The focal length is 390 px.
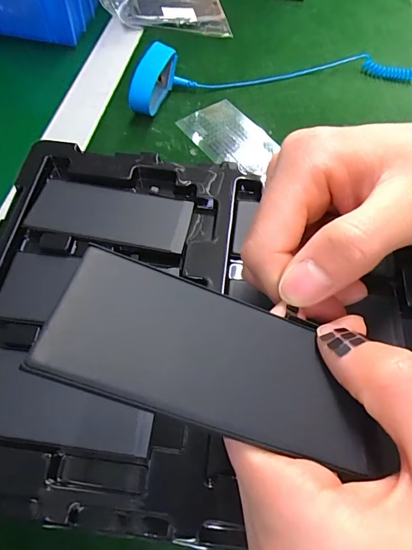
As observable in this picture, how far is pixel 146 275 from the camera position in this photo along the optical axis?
0.123 m

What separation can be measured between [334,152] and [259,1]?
0.421 m

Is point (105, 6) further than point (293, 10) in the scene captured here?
No

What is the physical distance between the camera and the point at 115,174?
259 mm

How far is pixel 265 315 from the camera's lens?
0.129m

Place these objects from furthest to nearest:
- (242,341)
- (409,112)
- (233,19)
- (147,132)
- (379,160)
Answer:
1. (233,19)
2. (409,112)
3. (147,132)
4. (379,160)
5. (242,341)

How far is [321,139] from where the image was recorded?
0.473ft

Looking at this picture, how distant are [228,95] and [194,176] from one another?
15.9 centimetres

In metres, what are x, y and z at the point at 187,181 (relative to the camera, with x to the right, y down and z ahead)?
(-0.012, -0.061, 0.256)

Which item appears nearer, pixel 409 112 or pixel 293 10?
pixel 409 112

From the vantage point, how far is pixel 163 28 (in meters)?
0.398

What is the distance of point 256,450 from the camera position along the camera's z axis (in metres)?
0.101

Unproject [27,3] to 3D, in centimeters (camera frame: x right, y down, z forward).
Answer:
(-16.8, -25.6, 36.6)

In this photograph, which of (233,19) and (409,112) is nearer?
(409,112)

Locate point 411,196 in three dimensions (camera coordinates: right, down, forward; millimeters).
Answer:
(71, -27, 135)

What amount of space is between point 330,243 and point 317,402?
0.168ft

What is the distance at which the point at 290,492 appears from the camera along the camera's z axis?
93mm

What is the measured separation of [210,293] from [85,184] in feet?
0.559

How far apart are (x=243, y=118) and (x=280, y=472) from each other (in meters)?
0.328

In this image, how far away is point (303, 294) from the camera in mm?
134

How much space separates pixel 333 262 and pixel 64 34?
40.3 cm

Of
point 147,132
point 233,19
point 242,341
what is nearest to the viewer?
point 242,341

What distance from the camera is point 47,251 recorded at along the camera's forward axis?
23.1cm
